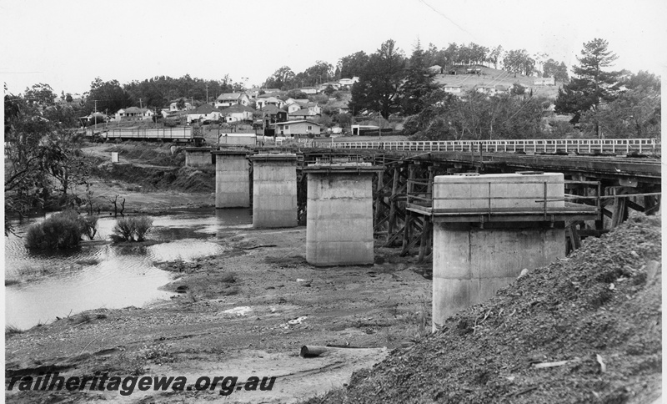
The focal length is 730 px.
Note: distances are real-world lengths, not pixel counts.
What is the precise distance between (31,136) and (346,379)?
8470mm

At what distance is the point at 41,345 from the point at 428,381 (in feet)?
40.7

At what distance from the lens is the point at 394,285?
82.4 feet

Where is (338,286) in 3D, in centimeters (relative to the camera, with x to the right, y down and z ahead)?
(20, 305, 2619)

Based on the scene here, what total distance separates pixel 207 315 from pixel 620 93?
1959 inches

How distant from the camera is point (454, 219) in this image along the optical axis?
571 inches

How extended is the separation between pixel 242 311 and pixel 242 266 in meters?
10.1

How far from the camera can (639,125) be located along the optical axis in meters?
51.1

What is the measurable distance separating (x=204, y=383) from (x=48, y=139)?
5.86m

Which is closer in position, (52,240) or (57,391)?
(57,391)

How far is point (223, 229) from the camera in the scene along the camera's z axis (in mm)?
49219

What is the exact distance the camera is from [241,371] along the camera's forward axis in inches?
560

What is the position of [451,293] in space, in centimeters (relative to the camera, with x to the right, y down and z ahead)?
(243, 188, 1495)

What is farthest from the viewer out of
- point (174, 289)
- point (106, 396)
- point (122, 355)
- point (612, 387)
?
point (174, 289)

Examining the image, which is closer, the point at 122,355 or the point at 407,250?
the point at 122,355

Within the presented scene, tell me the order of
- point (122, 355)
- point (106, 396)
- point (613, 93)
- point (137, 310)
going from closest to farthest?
point (106, 396)
point (122, 355)
point (137, 310)
point (613, 93)

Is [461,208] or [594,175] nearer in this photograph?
[461,208]

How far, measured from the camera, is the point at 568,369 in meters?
7.08

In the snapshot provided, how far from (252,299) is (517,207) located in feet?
38.3

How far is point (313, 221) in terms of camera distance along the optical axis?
31.1 meters

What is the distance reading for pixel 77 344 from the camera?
17.6 metres

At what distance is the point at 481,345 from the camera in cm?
837

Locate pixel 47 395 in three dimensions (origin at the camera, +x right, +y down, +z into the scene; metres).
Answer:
(-5.08, 3.43, 12.94)
